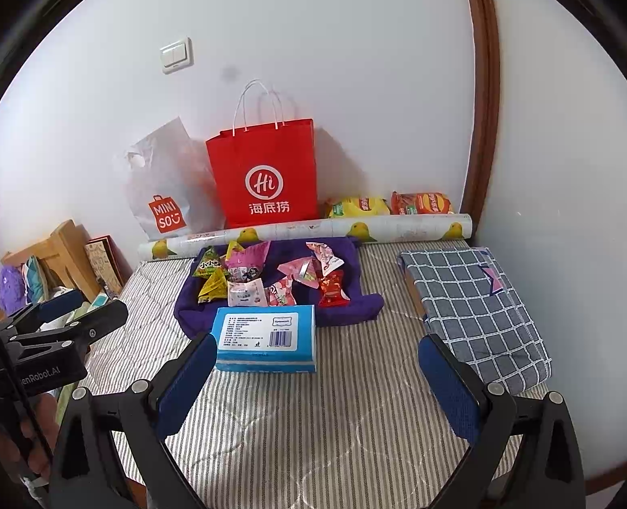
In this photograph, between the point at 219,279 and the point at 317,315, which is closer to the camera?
the point at 317,315

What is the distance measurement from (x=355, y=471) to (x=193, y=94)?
816mm

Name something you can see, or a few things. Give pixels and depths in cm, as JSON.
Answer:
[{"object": "blue tissue box", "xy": [266, 339], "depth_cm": 32.6}, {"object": "red paper bag", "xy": [265, 176], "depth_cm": 51.5}, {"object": "white plastic bag", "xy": [164, 183], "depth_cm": 47.4}, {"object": "folded checked cloth", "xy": [474, 309], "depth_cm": 37.0}, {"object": "purple cloth", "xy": [353, 306], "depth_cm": 38.5}]

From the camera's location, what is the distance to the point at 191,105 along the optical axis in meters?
0.502

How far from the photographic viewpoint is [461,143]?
1.878 feet

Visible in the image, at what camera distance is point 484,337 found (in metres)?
0.321

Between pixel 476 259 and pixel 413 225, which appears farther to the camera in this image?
pixel 413 225

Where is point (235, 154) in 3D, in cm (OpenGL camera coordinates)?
(-16.5, 21.3, -48.1)

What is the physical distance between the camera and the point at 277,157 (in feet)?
1.608

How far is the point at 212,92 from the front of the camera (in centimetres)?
48.8

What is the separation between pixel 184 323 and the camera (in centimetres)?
38.8

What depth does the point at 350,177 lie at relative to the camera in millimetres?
651

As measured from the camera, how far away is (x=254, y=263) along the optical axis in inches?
18.67

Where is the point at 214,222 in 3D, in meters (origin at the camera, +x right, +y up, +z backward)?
(-0.251, 0.083, -0.596)

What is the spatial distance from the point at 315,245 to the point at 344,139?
1.015 feet

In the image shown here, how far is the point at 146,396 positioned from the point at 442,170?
0.774m

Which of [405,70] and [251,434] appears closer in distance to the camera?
[251,434]

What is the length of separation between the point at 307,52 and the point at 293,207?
0.393 metres
